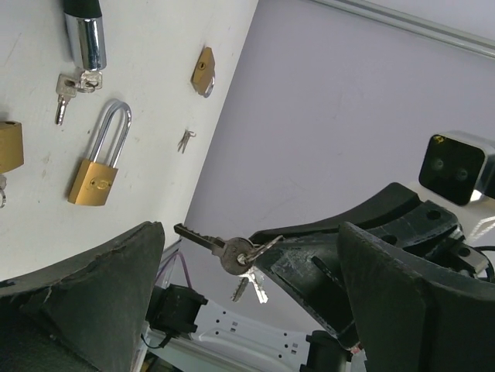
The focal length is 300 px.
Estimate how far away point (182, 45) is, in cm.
42.8
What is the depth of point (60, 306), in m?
0.070
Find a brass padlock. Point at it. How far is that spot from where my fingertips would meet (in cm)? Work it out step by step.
Where the fingertips would meet: at (248, 226), depth ≈ 14.9 cm
Brass padlock: at (203, 77), depth ≈ 51.8 cm
Forward = object depth - fingertip depth = 51.8 - 14.9 = 36.9 cm
Right of the fingertips ≈ -7.6 cm
Down from the fingertips ≈ -21.0 cm
Straight-line distance = sqrt(forward^2 + right^2 + down^2) = sqrt(36.9^2 + (-7.6)^2 + (-21.0)^2) = 43.1 cm
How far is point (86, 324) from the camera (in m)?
0.081
